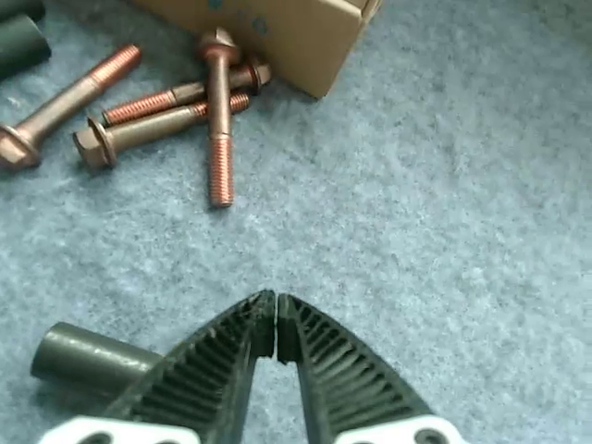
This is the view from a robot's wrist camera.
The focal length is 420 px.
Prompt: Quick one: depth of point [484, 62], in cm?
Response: 25.6 cm

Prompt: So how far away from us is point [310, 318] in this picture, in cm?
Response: 11.2 cm

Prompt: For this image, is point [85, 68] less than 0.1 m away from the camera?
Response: nope

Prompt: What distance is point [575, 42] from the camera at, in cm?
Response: 29.4 cm

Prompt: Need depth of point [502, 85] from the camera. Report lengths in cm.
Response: 25.3 cm

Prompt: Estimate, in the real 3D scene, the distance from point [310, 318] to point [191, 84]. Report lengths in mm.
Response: 122 mm

